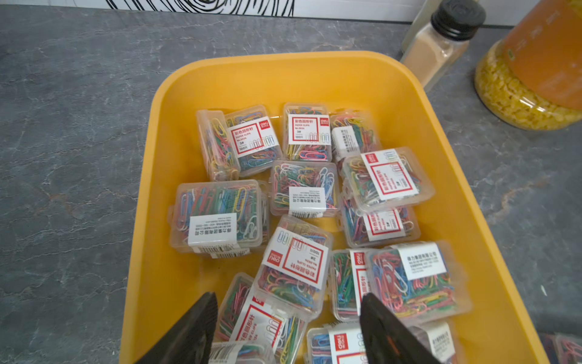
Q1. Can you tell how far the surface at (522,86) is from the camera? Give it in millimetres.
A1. About 248 millimetres

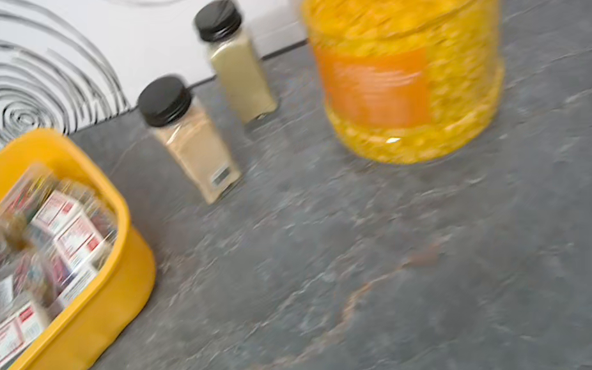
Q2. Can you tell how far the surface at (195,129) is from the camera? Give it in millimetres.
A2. About 331 millimetres

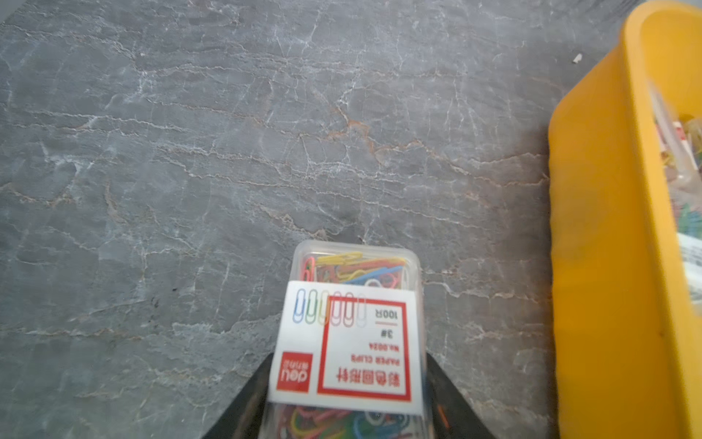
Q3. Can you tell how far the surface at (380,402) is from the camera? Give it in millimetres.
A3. About 69 millimetres

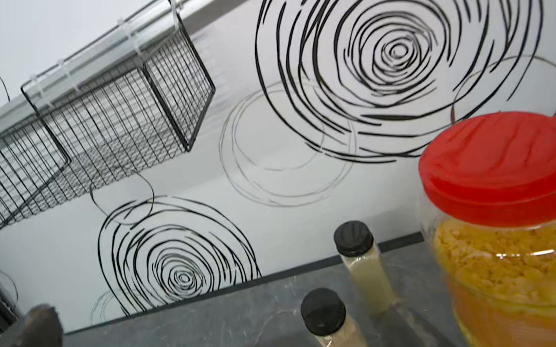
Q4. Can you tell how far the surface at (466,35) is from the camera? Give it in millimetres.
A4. About 435 millimetres

